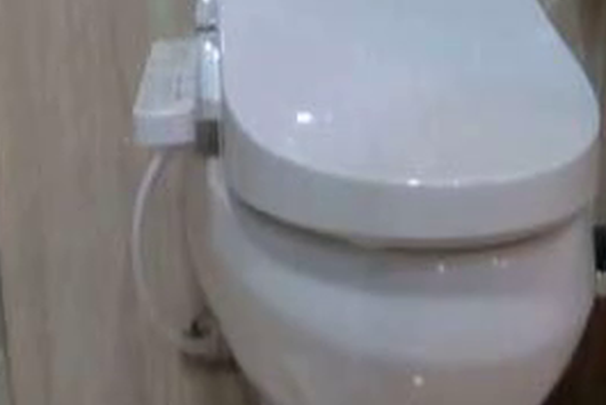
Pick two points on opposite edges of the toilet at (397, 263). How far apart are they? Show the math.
Physical size ~ 39.2 cm
Endpoints: (196, 267), (591, 261)
Apparent size = sqrt((591 - 196)**2 + (267 - 261)**2) = 395 px
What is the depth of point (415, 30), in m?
0.792
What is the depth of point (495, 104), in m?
0.679
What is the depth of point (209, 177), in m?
0.796
